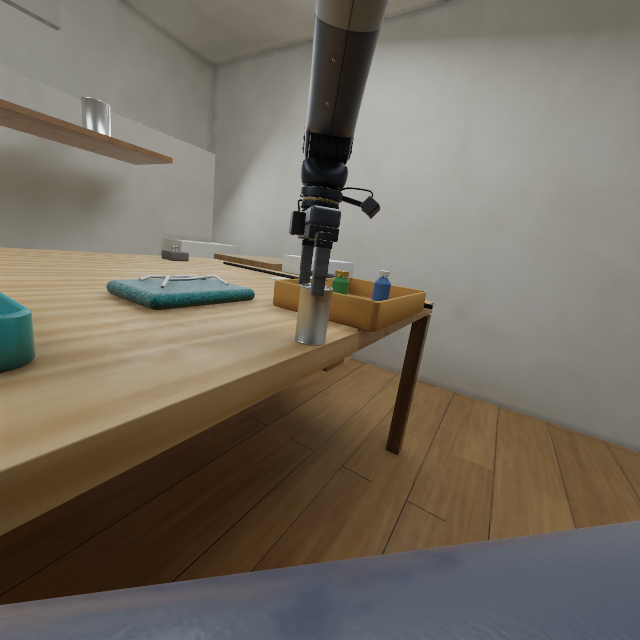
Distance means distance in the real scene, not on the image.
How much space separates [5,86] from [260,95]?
1.83 metres

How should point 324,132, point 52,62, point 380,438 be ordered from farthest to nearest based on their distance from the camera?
point 52,62
point 380,438
point 324,132

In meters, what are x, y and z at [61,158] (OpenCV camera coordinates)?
(-1.523, -0.952, 1.762)

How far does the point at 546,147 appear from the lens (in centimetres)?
173.8

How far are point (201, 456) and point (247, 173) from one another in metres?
2.65

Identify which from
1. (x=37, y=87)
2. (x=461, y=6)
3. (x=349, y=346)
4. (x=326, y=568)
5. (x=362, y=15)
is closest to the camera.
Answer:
(x=326, y=568)

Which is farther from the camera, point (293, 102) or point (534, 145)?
point (293, 102)

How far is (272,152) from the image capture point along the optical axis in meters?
2.76

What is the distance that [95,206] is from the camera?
1955mm

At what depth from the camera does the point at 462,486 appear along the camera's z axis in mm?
1252

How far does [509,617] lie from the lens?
1.9cm

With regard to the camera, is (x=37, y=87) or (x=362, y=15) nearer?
(x=362, y=15)

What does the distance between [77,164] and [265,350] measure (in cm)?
219.4

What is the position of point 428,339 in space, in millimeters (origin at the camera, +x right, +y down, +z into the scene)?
(811, 146, 2236)

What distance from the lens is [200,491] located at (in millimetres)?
1058

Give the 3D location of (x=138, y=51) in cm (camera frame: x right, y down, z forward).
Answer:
(-147.9, -218.8, 243.6)

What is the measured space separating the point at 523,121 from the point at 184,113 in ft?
9.31

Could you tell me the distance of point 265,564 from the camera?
848 millimetres

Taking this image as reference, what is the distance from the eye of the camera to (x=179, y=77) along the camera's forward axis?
2.74 meters

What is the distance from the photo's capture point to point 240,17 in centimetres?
227.9

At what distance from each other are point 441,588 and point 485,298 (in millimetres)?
2272

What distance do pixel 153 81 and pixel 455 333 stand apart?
10.671 feet

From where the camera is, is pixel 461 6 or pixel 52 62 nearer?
pixel 461 6
